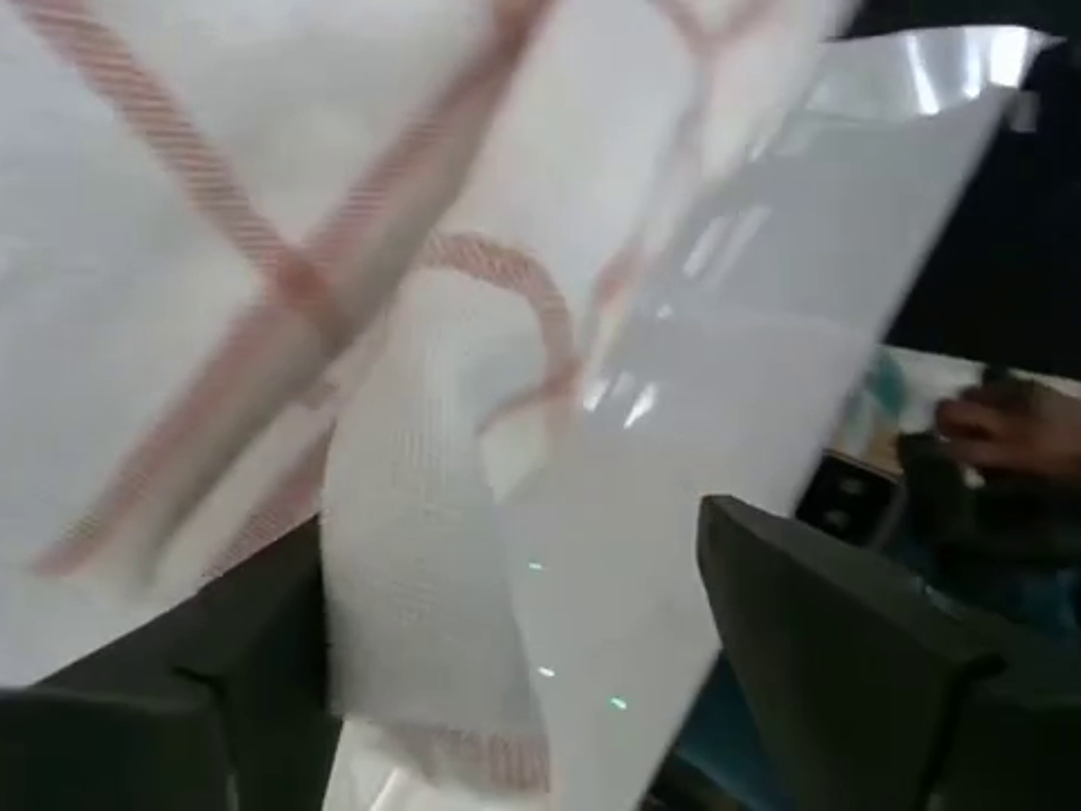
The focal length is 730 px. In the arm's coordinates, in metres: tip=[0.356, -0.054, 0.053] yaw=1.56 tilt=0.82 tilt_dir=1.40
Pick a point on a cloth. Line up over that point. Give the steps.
Cloth: at (194, 257)
Going straight down, the gripper lands at: (319, 430)
Offset right in the picture ≈ -0.018 m
Offset up in the picture ≈ 0.037 m
Picture right, in the arm's axes = (cos(yaw), sin(yaw)) = (cos(1.56), sin(1.56)) = (0.011, 1.000)
Picture up, in the arm's axes = (-sin(yaw), cos(yaw)) = (-1.000, 0.011)
Move = offset right × picture right + offset up × picture up = -0.018 × (0.011, 1.000) + 0.037 × (-1.000, 0.011) = (-0.037, -0.018) m
Goal = tip + move = (0.356, -0.054) + (-0.037, -0.018) = (0.319, -0.072) m
Distance to move = √((-0.037)² + (-0.018)²) = 0.041 m
Already lined up (within 0.02 m)? 0.041 ≥ 0.02, so no
